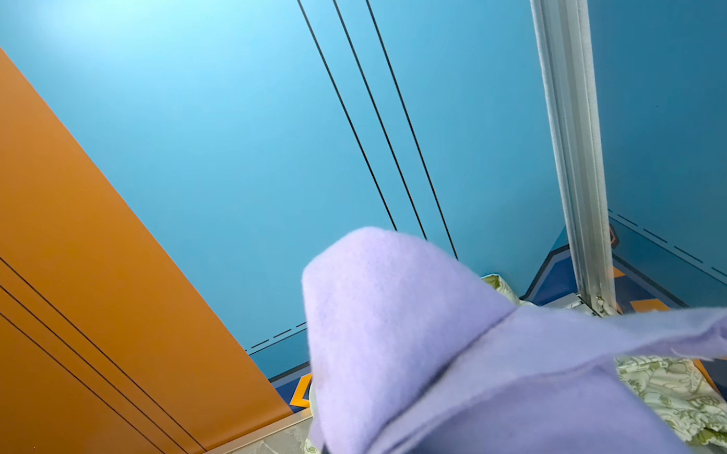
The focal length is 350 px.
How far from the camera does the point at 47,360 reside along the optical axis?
1.839 feet

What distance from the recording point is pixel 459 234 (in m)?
0.562

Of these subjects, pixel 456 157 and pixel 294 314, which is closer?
pixel 456 157

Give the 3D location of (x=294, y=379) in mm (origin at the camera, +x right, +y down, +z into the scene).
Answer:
(-130, 266, 642)

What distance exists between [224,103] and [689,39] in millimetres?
477

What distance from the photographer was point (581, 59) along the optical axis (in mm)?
440

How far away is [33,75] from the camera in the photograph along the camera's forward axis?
40.3cm

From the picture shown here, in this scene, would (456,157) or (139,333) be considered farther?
(139,333)

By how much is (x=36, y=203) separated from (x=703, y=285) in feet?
2.709

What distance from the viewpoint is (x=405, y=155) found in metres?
0.499

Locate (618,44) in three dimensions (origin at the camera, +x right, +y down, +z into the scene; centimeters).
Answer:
(27.6, -18.4, 39.6)

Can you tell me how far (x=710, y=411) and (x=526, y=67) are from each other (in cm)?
43.0

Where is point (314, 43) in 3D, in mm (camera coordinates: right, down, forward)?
(-60, -205, 429)

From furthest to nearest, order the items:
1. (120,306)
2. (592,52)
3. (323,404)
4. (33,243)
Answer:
1. (120,306)
2. (33,243)
3. (592,52)
4. (323,404)

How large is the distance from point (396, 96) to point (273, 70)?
0.157m

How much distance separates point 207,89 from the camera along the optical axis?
1.420 ft

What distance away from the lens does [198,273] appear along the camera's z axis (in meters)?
0.531

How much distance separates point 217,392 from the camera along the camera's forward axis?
0.632 meters

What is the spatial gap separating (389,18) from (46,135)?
1.449 ft

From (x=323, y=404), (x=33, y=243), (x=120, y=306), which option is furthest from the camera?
(x=120, y=306)

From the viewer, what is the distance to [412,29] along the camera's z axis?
1.433 ft

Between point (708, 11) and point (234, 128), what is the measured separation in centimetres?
47.6
